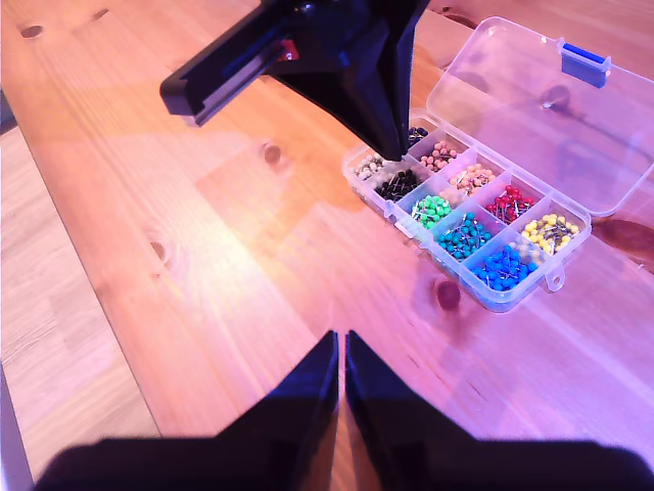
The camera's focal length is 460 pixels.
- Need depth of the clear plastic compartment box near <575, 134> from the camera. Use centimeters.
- 26.9 centimeters
